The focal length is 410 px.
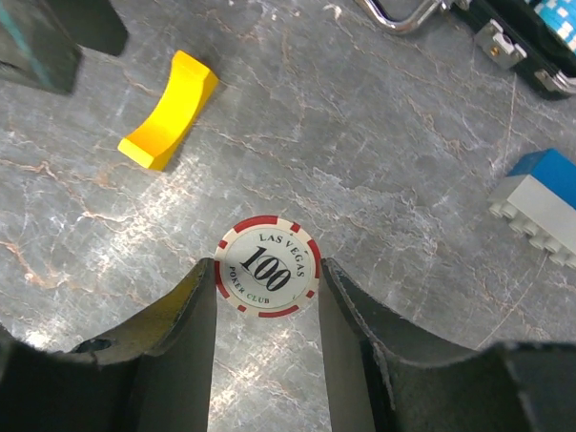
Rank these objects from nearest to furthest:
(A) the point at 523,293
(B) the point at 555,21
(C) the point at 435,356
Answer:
(C) the point at 435,356 → (B) the point at 555,21 → (A) the point at 523,293

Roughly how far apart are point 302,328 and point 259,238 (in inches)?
6.07

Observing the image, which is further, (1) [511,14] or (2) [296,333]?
(2) [296,333]

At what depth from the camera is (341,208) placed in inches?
10.97

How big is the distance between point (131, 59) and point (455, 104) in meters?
0.223

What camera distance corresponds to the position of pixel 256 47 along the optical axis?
0.279 m

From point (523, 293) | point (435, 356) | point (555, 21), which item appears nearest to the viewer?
point (435, 356)

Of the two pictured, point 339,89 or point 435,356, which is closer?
point 435,356

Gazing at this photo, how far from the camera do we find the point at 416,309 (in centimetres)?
27.7

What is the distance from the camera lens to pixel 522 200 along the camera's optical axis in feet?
0.784

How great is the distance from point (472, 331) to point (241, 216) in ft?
0.564

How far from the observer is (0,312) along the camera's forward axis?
11.85 inches

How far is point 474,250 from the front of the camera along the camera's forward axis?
273 mm

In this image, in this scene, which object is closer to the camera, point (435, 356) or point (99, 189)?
point (435, 356)

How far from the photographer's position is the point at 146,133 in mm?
271

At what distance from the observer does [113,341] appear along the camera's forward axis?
73 mm

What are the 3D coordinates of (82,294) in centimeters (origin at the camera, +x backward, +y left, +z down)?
(-29.5, 15.1, 5.7)

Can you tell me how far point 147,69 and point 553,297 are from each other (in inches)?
12.30

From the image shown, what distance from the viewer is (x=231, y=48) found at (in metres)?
0.280

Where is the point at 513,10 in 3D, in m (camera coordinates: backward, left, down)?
(-0.228, -0.123, -0.113)

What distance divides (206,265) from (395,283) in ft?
0.589

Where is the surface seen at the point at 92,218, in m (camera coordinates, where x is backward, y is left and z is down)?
(-0.293, 0.141, 0.002)

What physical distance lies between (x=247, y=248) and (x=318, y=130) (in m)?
0.151
